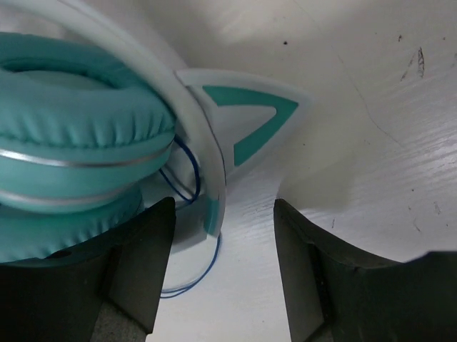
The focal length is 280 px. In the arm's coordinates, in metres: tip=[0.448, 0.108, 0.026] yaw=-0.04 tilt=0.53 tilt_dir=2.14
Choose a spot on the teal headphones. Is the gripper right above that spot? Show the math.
Teal headphones: pixel (86, 128)
Going straight down, the gripper lands at: (223, 204)
Error right in the image ~ -0.021 m
Error up in the image ~ 0.056 m
Image right, in the arm's axes = (cos(yaw), sin(yaw)) = (cos(-0.04), sin(-0.04)) = (0.999, -0.040)
Image up, in the arm's axes = (-sin(yaw), cos(yaw)) = (0.040, 0.999)
Move = error right * image right + error up * image up = -0.021 * (0.999, -0.040) + 0.056 * (0.040, 0.999) = (-0.019, 0.057) m
New position = tip + move = (0.448, 0.108) + (-0.019, 0.057) = (0.429, 0.165) m
Distance to move = sqrt((-0.019)**2 + 0.057**2) = 0.060 m
Lined up (within 0.02 m)? 0.060 >= 0.02, so no
